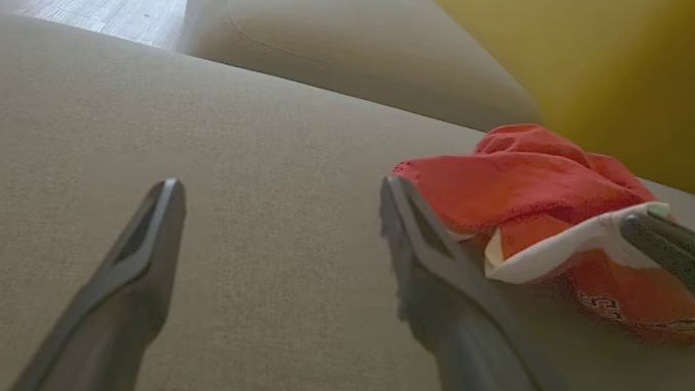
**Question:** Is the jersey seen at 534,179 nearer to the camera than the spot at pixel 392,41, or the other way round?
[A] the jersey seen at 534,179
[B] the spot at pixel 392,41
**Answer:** [A] the jersey seen at 534,179

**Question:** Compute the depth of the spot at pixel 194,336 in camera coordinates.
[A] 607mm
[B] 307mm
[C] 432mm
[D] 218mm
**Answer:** [D] 218mm

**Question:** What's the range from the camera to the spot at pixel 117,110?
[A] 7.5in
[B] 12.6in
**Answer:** [B] 12.6in

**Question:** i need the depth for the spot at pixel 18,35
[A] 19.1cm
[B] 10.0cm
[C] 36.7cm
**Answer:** [C] 36.7cm

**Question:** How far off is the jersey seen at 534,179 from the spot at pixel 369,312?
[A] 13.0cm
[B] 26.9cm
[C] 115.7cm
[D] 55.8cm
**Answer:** [A] 13.0cm

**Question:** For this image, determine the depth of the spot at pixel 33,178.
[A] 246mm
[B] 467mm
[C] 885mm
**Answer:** [A] 246mm

